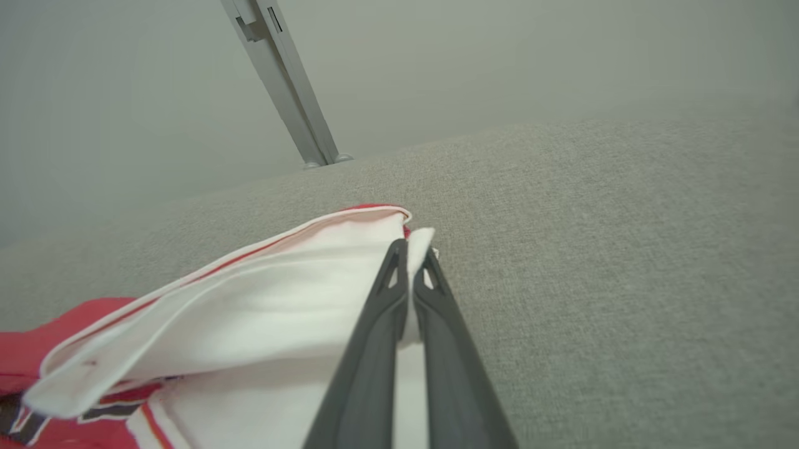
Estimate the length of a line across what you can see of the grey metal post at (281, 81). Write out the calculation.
Actual size ≈ 7.7 cm
Endpoints: (266, 89), (304, 70)
Size in pixels = √((304 − 266)² + (89 − 70)²) = 42 px
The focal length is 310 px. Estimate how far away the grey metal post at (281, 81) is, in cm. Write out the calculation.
Distance from the camera = focal length × actual size ÷ size in pixels = 310 × 7.7 ÷ 42 = 56.8 cm
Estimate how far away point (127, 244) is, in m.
0.279
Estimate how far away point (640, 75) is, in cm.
51.9
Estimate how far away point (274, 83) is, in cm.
53.1
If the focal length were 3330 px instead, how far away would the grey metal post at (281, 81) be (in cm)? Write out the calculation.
Distance from the camera = focal length × actual size ÷ size in pixels = 3330 × 7.7 ÷ 42 = 610.5 cm
